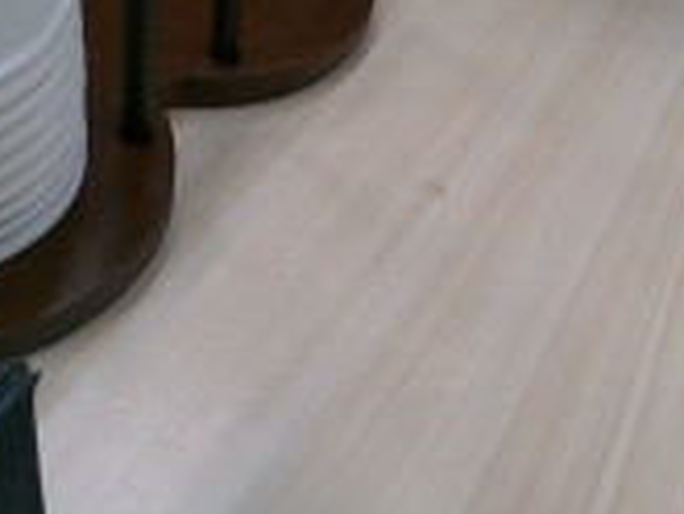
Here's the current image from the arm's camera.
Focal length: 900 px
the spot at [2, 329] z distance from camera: 17.3 centimetres
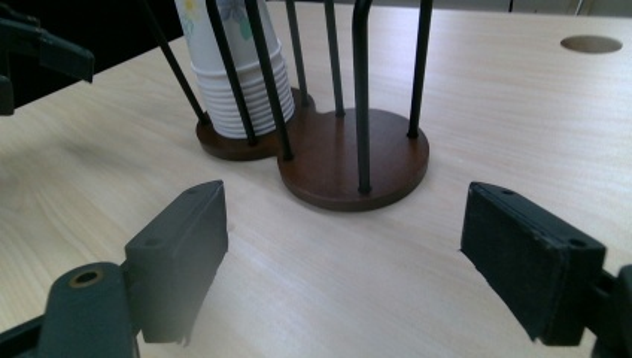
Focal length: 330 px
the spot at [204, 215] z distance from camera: 8.4 centimetres
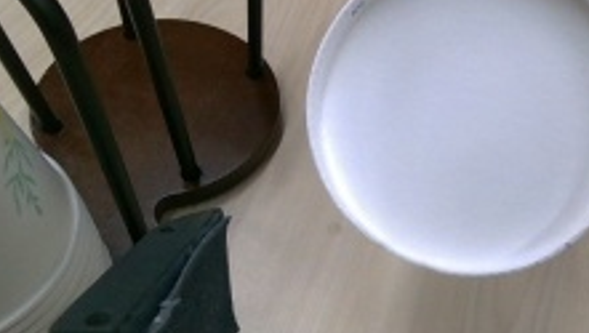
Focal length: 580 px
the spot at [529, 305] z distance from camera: 22.5 centimetres
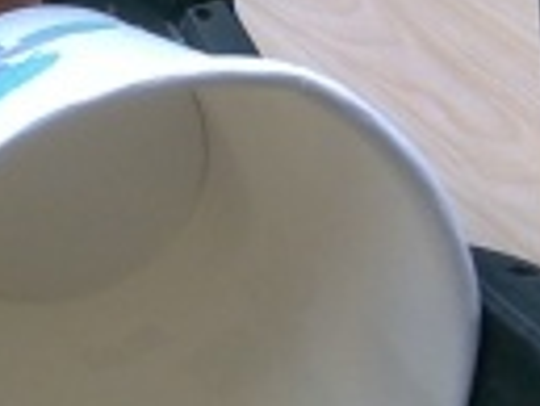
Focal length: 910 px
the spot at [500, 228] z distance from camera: 32.2 centimetres
